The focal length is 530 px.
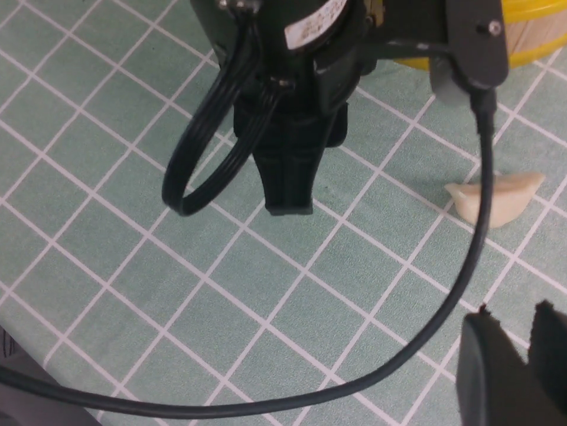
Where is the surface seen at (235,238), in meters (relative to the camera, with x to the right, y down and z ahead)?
(-0.031, 0.017, 0.344)

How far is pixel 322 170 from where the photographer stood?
34.9cm

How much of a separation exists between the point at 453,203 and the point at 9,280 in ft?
0.949

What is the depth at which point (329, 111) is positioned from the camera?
0.683 feet

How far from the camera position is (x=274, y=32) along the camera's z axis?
0.154 metres

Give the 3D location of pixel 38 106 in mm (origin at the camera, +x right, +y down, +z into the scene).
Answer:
(-174, -76, 390)

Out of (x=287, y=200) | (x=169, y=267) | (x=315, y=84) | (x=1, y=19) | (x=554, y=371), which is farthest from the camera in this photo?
(x=1, y=19)

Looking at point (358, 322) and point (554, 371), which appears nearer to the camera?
point (554, 371)

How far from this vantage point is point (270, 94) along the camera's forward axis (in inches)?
7.21

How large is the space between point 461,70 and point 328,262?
155mm

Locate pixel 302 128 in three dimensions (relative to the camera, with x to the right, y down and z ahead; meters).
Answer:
(0.008, -0.034, 0.215)

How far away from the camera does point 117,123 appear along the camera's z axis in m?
0.379

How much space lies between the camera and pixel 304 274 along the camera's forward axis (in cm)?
33.2

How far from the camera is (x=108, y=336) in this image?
0.337 metres

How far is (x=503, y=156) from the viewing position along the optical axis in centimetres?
33.6

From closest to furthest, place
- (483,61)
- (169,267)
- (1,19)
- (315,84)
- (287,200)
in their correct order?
(315,84), (483,61), (287,200), (169,267), (1,19)

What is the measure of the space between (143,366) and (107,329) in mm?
34

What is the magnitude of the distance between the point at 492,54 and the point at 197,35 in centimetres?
23.8

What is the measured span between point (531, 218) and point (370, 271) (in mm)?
103

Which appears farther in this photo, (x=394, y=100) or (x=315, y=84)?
(x=394, y=100)

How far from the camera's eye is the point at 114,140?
1.231 feet

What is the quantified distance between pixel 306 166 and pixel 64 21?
272 mm
